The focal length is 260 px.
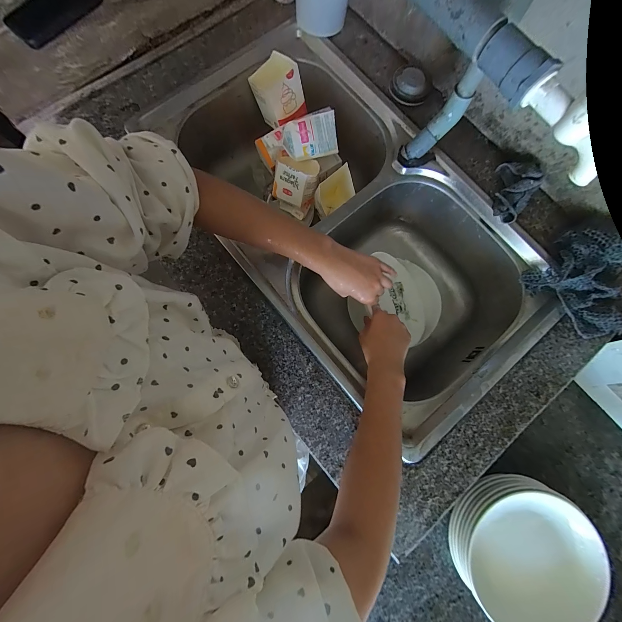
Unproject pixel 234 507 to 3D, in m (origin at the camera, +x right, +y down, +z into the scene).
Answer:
(-0.049, 0.126, 0.168)

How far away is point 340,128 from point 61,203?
1.750 feet

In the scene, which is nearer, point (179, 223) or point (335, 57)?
point (179, 223)

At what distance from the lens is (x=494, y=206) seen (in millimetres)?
455

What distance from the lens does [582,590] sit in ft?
1.249

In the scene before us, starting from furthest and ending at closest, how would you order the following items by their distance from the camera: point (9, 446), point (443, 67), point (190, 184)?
point (443, 67) > point (190, 184) > point (9, 446)

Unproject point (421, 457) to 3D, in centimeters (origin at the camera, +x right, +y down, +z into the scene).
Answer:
(16.3, 21.5, 38.7)

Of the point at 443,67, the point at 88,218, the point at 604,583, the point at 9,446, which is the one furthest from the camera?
the point at 443,67

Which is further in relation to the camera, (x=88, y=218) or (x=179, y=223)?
(x=179, y=223)

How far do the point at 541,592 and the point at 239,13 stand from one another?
3.708 feet

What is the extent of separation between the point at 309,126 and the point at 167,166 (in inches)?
13.68

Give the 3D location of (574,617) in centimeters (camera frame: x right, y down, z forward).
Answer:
(37.6, 43.8, 37.5)

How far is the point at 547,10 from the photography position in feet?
1.109

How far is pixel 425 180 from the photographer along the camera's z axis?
483mm

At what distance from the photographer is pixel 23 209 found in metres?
0.149

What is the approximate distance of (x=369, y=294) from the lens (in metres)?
0.391

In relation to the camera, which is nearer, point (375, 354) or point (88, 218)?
point (88, 218)

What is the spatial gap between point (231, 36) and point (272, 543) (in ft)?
2.540

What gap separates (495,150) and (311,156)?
345mm

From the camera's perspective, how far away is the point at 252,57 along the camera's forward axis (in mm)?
505

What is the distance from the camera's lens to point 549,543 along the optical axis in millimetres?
401

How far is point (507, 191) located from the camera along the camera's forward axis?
0.452 m

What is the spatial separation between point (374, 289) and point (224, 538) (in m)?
0.322
